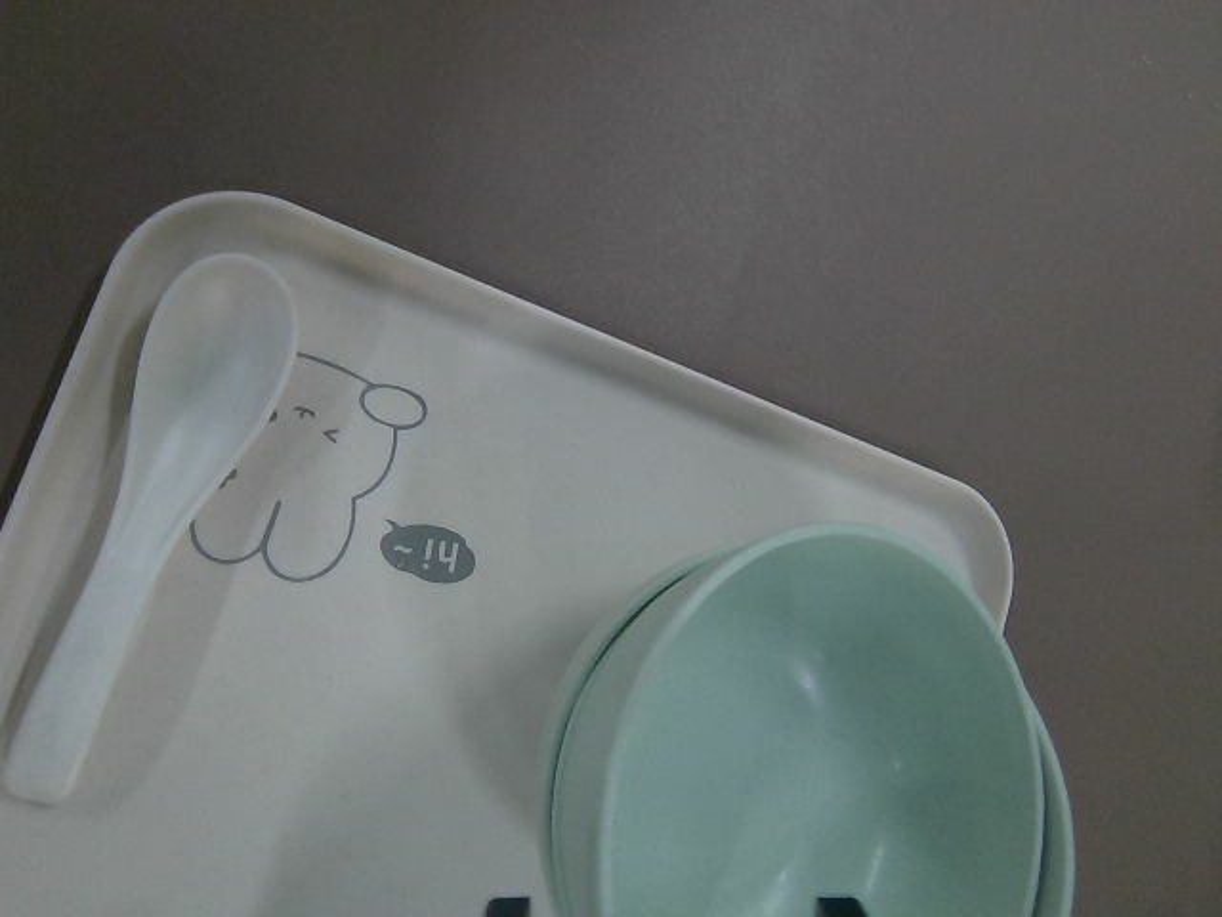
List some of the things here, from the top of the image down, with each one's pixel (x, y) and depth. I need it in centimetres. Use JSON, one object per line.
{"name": "white spoon", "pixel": [218, 352], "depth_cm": 23.6}
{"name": "white tray", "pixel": [346, 717], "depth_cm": 25.5}

